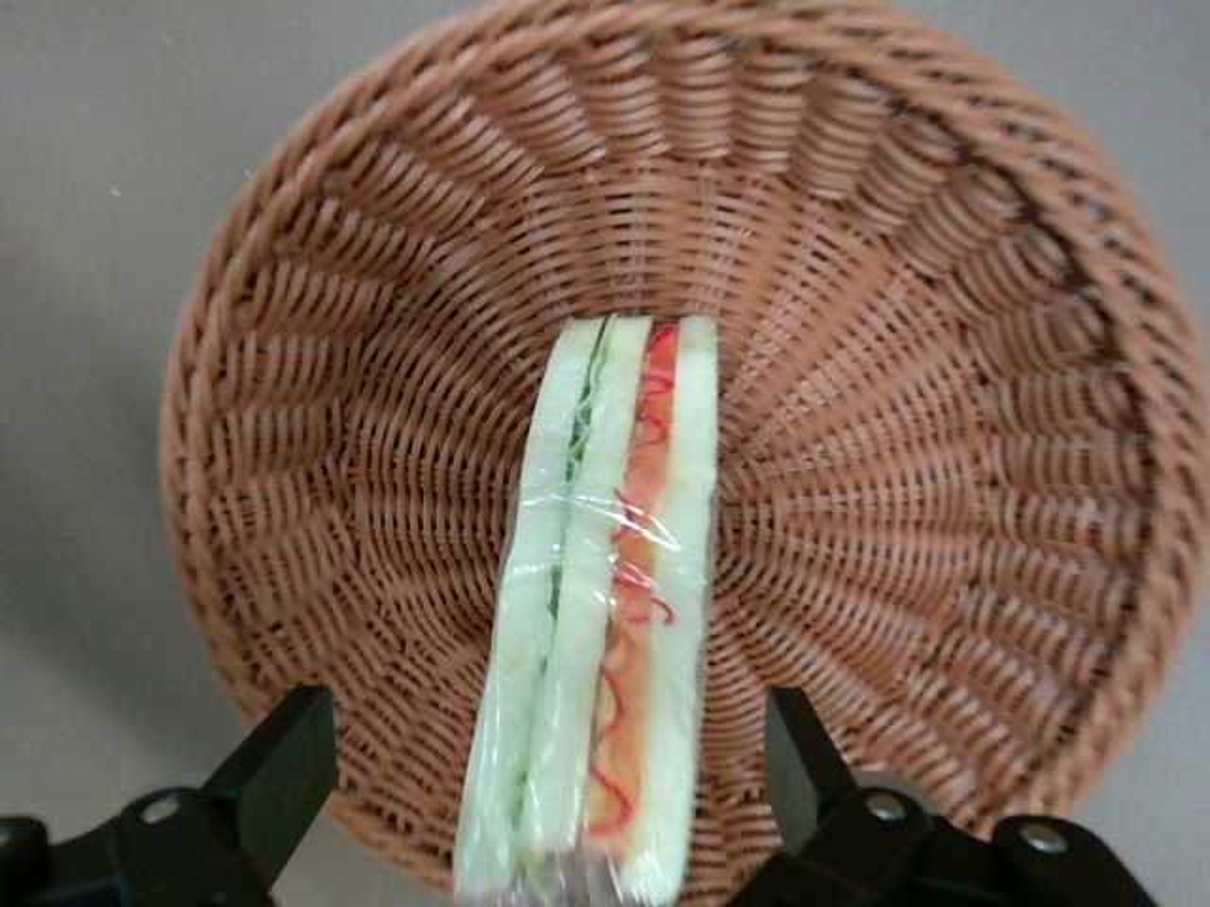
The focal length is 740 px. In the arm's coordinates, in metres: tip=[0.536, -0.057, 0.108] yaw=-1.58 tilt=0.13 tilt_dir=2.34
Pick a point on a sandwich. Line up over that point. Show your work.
Sandwich: pixel (605, 624)
Going straight down, the gripper lands at: (555, 697)
Offset right in the image ~ 0.010 m
Offset up in the image ~ 0.013 m
Image right, in the arm's axes = (cos(yaw), sin(yaw)) = (cos(-1.58), sin(-1.58)) = (-0.009, -1.000)
Image up, in the arm's axes = (-sin(yaw), cos(yaw)) = (1.000, -0.009)
Move = offset right * image right + offset up * image up = 0.010 * (-0.009, -1.000) + 0.013 * (1.000, -0.009) = (0.013, -0.010) m
Goal = tip + move = (0.536, -0.057) + (0.013, -0.010) = (0.549, -0.067) m
Length of the move = sqrt(0.013**2 + (-0.010)**2) = 0.016 m
Already lined up (within 0.02 m)? 0.016 < 0.02, so yes
